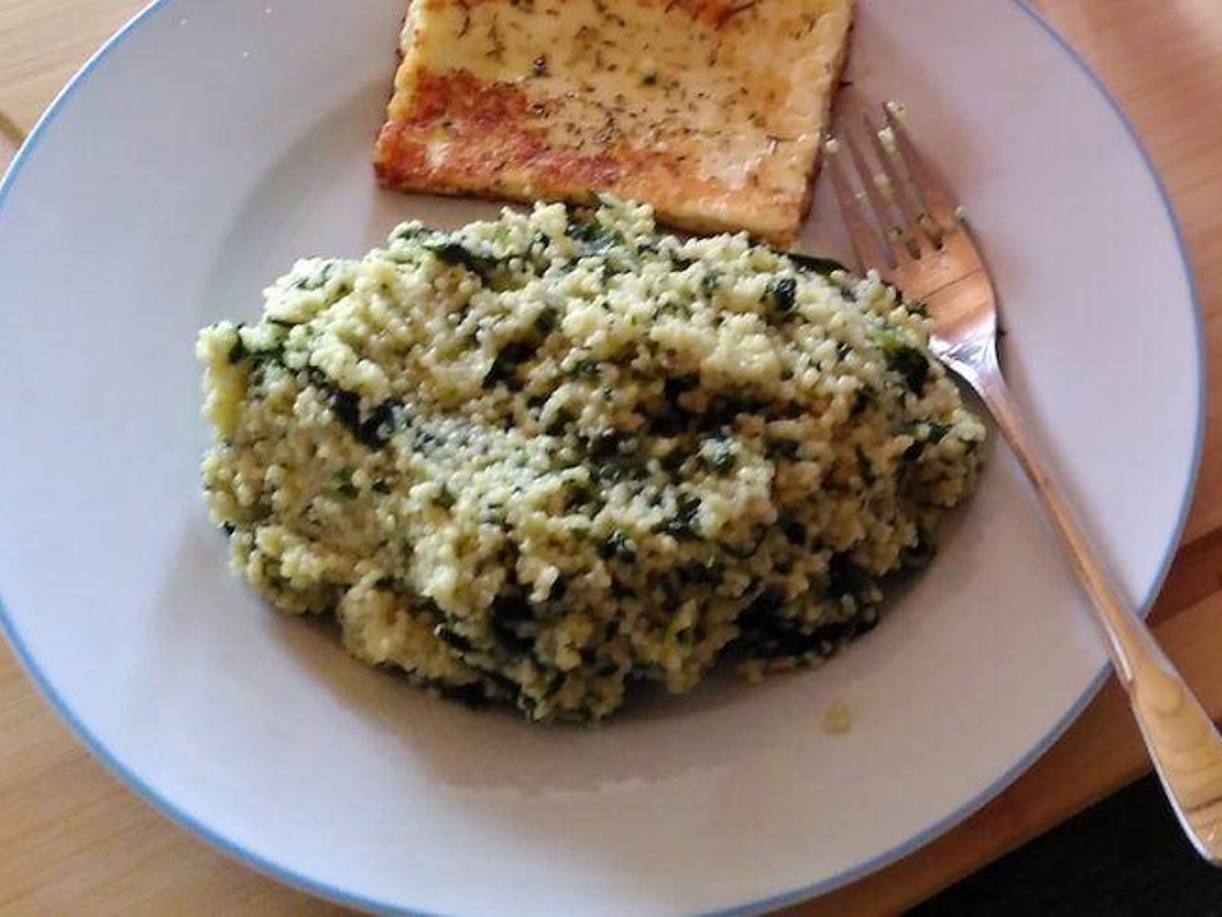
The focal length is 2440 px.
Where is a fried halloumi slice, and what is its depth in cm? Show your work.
Position in the image: (611, 70)
Opposite edges: (400, 44), (829, 102)
Apparent size = sqrt((829 - 400)^2 + (102 - 44)^2) = 433 px
True size: about 10.3 cm
Distance from the camera = focal length * true size / apparent size = 2440 * 10.3 / 433 = 58.0 cm
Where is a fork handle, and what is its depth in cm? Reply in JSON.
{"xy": [1144, 672], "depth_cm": 48.6}
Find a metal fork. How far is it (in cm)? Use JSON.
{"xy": [969, 345], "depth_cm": 54.2}
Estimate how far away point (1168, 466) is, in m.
0.518
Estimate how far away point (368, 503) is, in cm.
49.8
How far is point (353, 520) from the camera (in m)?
0.498
